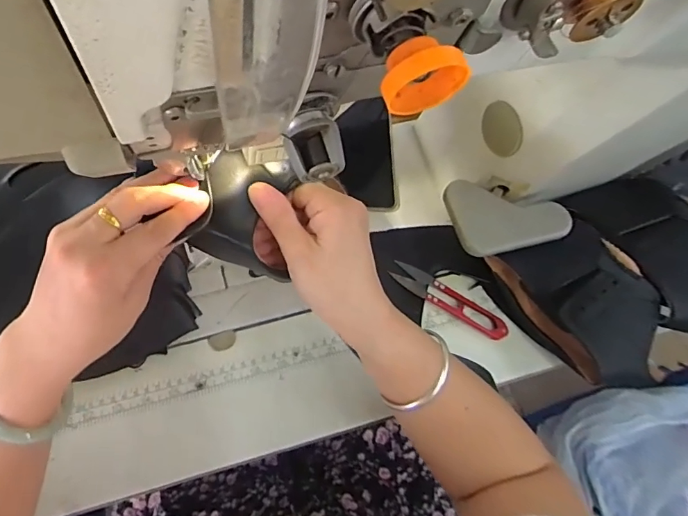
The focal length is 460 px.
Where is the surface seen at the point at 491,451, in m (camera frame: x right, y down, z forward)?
(0.095, 0.129, 0.359)

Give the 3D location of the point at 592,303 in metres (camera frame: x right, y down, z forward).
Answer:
(0.209, 0.034, 0.456)

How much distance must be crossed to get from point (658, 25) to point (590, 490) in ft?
1.651

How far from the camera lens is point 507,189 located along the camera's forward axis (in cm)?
46.0

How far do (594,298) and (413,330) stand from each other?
21.5 centimetres

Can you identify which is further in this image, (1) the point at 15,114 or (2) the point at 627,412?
(2) the point at 627,412

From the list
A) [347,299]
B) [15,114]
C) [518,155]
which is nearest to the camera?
[15,114]

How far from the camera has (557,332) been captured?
1.542 feet

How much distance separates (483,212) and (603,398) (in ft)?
1.073

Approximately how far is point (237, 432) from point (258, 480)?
18.1 centimetres

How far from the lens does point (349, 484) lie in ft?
1.937

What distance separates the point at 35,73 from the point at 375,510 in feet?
1.875

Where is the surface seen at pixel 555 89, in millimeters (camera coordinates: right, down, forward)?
(147, -122, 349)

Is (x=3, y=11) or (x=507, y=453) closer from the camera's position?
(x=3, y=11)

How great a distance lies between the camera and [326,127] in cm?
17.2

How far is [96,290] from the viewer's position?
233mm

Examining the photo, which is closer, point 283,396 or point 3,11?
point 3,11

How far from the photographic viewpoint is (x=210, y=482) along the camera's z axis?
1.787 feet

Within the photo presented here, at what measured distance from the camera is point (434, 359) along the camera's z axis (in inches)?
13.08

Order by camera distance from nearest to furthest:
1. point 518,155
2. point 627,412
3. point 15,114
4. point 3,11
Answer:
point 3,11, point 15,114, point 518,155, point 627,412

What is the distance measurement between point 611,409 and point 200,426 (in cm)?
46.3

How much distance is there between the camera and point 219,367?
1.422ft

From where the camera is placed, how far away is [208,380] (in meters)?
0.427
